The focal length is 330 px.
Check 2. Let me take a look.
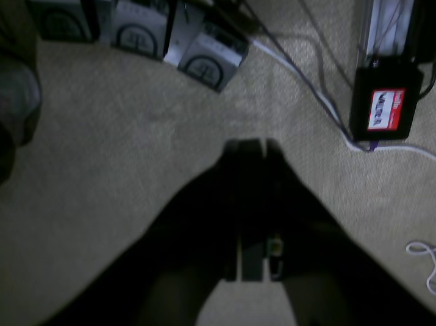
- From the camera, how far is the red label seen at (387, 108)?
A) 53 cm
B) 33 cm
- A)
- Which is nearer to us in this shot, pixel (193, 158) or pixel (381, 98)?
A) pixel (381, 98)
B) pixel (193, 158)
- A)
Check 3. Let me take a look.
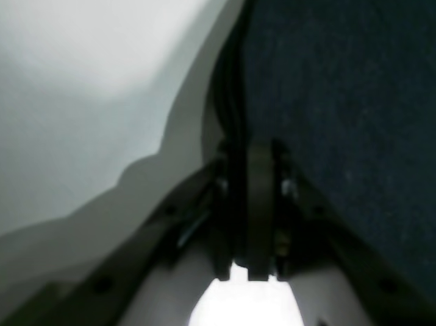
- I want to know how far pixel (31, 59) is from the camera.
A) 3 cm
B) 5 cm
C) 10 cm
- C)
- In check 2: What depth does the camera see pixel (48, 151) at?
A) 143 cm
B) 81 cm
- B)
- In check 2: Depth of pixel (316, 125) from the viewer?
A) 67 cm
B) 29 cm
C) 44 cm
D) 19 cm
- A)
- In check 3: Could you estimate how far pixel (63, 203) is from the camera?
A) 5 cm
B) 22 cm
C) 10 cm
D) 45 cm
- C)
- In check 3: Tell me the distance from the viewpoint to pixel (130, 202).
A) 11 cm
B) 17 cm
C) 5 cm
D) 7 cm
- A)
